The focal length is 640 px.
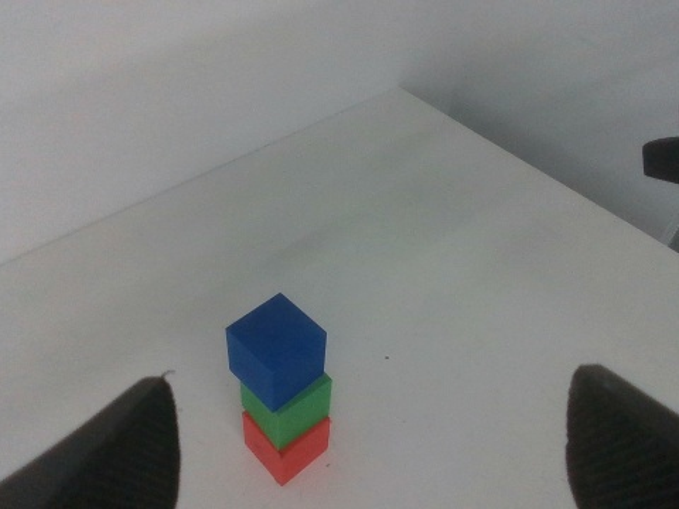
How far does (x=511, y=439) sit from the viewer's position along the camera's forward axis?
56.7 centimetres

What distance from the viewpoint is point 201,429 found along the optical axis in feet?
1.86

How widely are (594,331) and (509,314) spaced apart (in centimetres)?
8.7

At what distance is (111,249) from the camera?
719 mm

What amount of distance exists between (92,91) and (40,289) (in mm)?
211

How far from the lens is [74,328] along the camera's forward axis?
25.28 inches

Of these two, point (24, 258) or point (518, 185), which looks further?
point (518, 185)

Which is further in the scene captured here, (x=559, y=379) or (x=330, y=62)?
(x=330, y=62)

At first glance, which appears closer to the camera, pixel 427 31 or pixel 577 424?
pixel 577 424

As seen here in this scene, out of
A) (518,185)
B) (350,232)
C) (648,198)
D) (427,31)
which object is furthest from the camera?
(427,31)

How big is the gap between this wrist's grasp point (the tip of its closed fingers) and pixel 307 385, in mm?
349

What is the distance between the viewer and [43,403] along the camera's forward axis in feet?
1.91

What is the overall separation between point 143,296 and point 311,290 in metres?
0.18

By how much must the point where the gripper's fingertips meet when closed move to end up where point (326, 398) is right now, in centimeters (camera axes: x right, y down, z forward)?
(-1.6, 7.7, 36.4)

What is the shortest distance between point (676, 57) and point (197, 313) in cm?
63.7

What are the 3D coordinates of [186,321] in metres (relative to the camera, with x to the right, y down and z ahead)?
(-0.155, 0.068, 0.653)

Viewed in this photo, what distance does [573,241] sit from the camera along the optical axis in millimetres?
747

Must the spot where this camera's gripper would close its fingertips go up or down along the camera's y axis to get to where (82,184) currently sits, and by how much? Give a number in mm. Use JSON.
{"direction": "up", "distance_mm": 106}

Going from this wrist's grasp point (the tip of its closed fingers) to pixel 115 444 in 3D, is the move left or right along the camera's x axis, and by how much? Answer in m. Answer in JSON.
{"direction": "left", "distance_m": 0.038}

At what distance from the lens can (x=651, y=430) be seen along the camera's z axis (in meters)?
0.09

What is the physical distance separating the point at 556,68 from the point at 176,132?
0.53 m

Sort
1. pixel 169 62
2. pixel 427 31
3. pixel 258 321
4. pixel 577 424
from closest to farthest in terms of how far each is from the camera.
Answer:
1. pixel 577 424
2. pixel 258 321
3. pixel 169 62
4. pixel 427 31

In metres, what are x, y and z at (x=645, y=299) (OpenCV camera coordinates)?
(0.330, 0.048, 0.689)

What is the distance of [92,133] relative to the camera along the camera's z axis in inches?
26.29

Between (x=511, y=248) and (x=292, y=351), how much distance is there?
0.39 meters

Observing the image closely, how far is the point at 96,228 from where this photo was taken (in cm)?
73.9

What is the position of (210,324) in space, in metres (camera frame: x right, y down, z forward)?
(-0.131, 0.071, 0.650)
